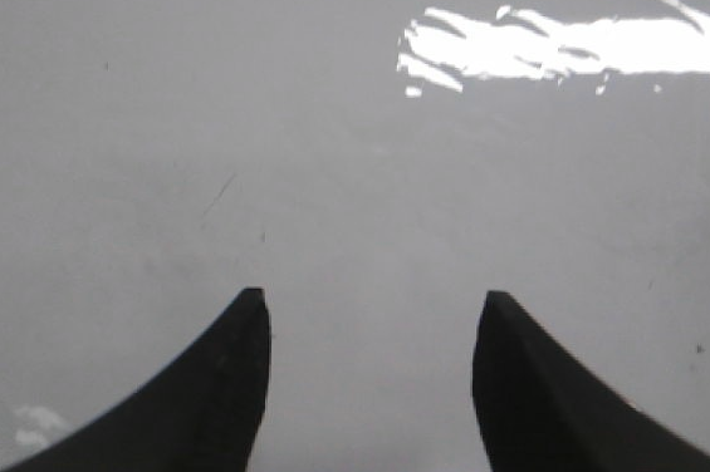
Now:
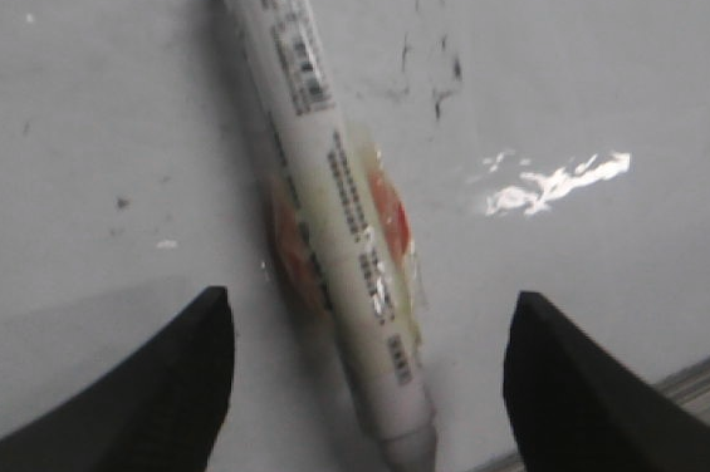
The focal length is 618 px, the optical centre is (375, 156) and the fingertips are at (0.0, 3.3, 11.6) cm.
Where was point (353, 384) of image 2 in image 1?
out of view
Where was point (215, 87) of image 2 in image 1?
out of view
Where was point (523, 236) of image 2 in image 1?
out of view
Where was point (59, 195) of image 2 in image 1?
[664, 334]
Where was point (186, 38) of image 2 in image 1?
out of view
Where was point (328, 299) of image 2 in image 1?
out of view
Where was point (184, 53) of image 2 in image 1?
out of view
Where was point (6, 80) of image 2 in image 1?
[641, 251]
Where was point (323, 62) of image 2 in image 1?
out of view
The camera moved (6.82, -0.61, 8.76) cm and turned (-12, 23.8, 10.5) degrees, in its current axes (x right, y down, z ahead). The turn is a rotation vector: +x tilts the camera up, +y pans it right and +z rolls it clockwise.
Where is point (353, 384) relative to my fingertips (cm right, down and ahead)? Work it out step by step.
Same point in image 1: out of view, so can't triangulate
Depth by eye ~ 12.8 cm
Right of the camera = (x - centre x) * depth / focal length = (353 - 375) * 12.8 / 618 = -0.5 cm
Down from the camera = (y - centre y) * depth / focal length = (384 - 156) * 12.8 / 618 = 4.7 cm
From the fingertips = (right, down, depth) - fingertips = (-0.5, 4.7, 12.8) - (0.0, 3.3, 11.6) = (-0.5, 1.4, 1.2) cm
Would the fingertips close on that exact spot? maybe
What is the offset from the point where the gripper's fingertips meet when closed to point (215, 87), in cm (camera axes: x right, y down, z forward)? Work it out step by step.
Same point in image 1: out of view, so can't triangulate
Depth by eye ~ 13.7 cm
Right of the camera = (x - centre x) * depth / focal length = (215 - 375) * 13.7 / 618 = -3.5 cm
Down from the camera = (y - centre y) * depth / focal length = (87 - 156) * 13.7 / 618 = -1.5 cm
From the fingertips = (right, down, depth) - fingertips = (-3.5, -1.5, 13.7) - (0.0, 3.3, 11.6) = (-3.5, -4.8, 2.1) cm
Would the fingertips close on that exact spot? no
